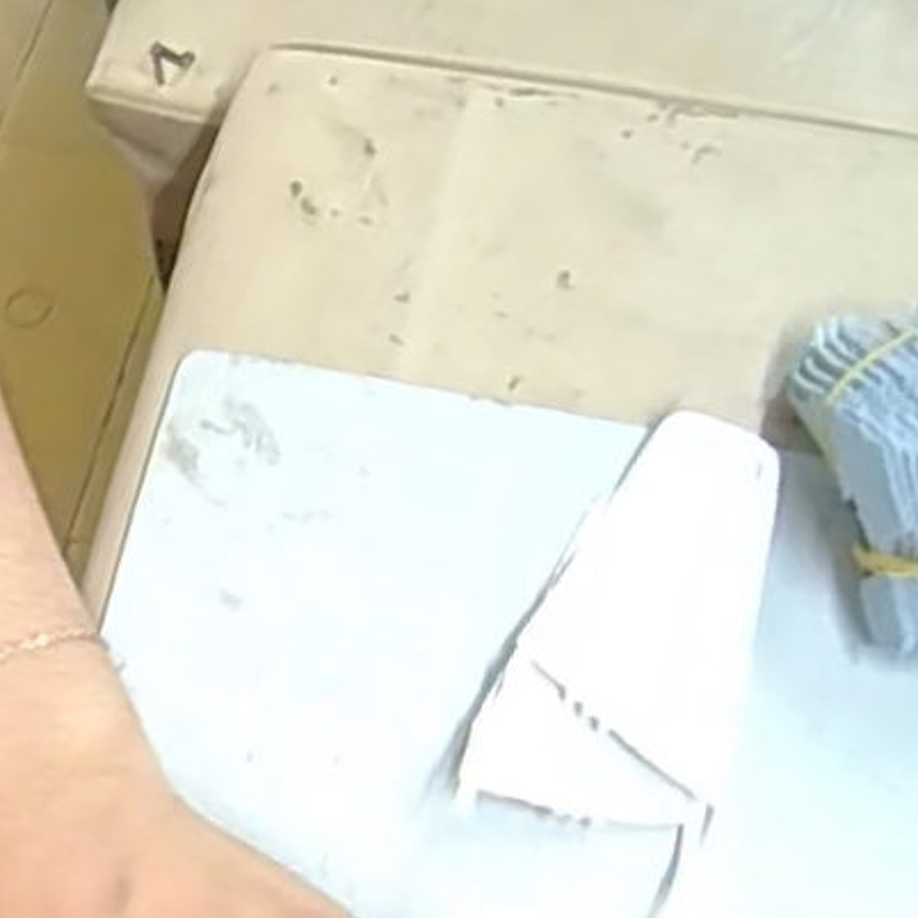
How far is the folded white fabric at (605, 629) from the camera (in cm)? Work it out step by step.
Edge pixels: (676, 413), (581, 824)
Physical size ~ 9.9 cm
Apparent size = sqrt((676 - 581)**2 + (824 - 413)**2) = 422 px
Focal length ~ 1410 px
Distance = focal length * physical size / apparent size = 1410 * 9.9 / 422 = 33.1 cm
